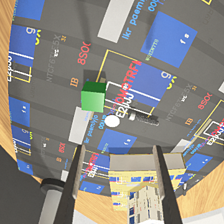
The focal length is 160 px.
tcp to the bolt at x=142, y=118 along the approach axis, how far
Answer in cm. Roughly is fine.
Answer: around 8 cm
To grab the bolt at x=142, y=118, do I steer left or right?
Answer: right
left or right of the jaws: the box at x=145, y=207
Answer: right
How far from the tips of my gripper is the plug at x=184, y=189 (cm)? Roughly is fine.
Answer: around 31 cm
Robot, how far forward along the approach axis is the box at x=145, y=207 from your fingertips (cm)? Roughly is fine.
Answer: around 1 cm
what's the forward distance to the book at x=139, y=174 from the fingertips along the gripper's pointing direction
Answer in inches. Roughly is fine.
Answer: around 2 in
